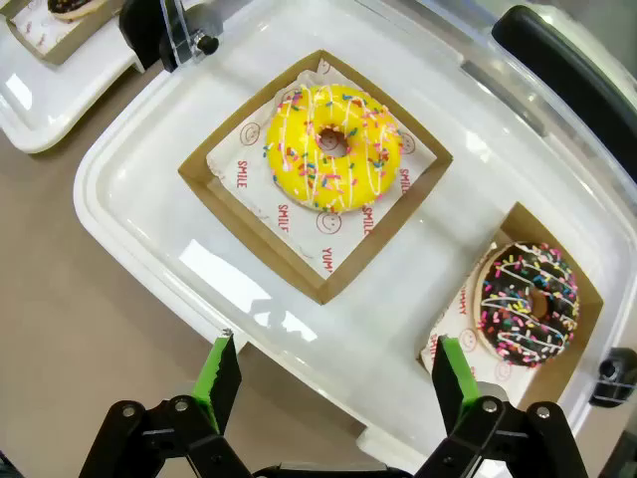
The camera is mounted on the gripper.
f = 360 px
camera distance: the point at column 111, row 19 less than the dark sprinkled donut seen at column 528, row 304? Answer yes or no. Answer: No
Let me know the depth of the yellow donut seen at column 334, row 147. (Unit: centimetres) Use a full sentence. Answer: Seen from the camera, the yellow donut seen at column 334, row 147 lies at a depth of 24.6 cm.
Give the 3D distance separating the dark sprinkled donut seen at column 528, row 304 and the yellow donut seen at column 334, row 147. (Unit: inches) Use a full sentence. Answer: The actual distance between the dark sprinkled donut seen at column 528, row 304 and the yellow donut seen at column 334, row 147 is close to 7.0 in.
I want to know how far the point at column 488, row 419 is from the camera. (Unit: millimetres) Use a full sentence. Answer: The camera sees the point at column 488, row 419 at a depth of 83 mm.
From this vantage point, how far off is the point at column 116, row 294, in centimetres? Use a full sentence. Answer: From the lens, the point at column 116, row 294 is about 23.6 cm away.
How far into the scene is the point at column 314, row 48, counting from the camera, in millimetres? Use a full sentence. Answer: The camera sees the point at column 314, row 48 at a depth of 277 mm.
